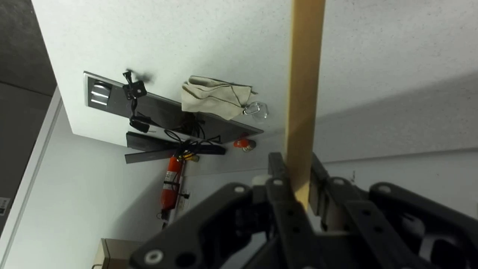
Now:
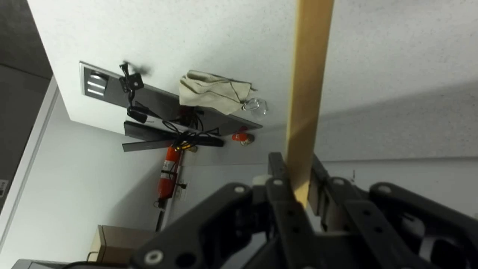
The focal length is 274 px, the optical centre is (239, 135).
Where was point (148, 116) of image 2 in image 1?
[151, 126]
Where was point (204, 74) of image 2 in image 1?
[206, 79]
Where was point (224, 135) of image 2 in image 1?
[226, 142]
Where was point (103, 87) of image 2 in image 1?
[106, 97]
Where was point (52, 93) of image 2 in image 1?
[54, 107]
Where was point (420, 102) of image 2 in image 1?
[417, 99]
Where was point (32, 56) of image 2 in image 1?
[34, 73]
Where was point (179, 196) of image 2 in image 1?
[182, 207]
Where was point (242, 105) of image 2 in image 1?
[243, 109]
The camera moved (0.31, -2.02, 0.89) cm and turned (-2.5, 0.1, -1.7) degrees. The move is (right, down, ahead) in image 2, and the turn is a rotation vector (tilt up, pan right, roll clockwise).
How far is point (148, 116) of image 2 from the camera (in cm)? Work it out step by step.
Same point in image 1: (151, 126)
Lens distortion: small
Corrected for the turn = (151, 126) rotated by (2.5, -0.1, 1.7) degrees = (151, 111)
Parallax in y = 111 − 116 = -5 px, too small to triangulate
Depth by eye ≈ 101.5 cm
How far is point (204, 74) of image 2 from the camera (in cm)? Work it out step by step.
Same point in image 1: (206, 79)
Lens distortion: small
Corrected for the turn = (206, 79) rotated by (2.5, -0.1, 1.7) degrees = (207, 65)
Parallax in y = 65 − 74 = -9 px, too small to triangulate
Depth by eye ≈ 54.4 cm
